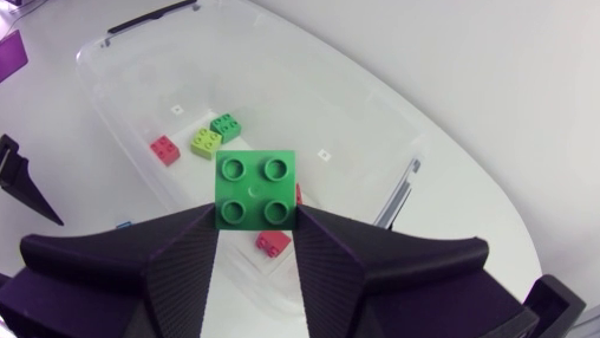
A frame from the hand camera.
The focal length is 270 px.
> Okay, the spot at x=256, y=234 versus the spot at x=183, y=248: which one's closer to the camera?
the spot at x=183, y=248
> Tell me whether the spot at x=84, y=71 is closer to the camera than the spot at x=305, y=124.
yes
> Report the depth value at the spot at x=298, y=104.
28.0cm
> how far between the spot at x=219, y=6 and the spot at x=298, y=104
14.7cm
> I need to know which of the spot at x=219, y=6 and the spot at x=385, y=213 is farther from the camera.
the spot at x=219, y=6
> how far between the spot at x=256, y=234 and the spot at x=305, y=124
14.1cm
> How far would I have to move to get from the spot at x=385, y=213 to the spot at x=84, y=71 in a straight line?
26.4cm
